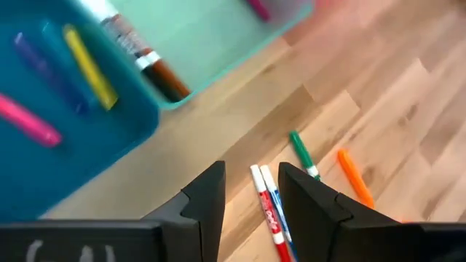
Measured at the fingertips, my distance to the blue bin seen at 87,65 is 8 in.
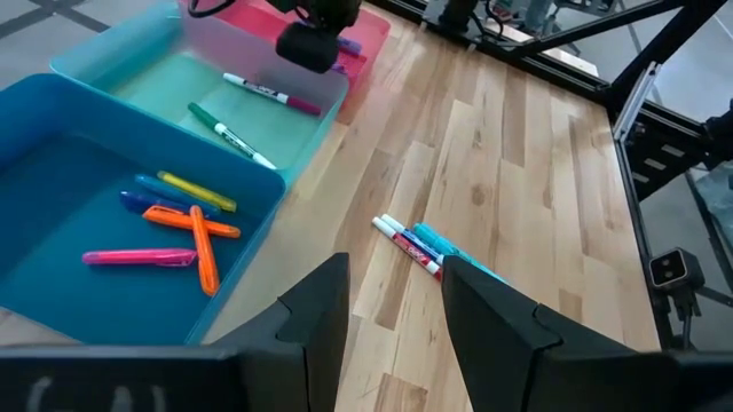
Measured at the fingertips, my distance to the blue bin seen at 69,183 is 15 in.
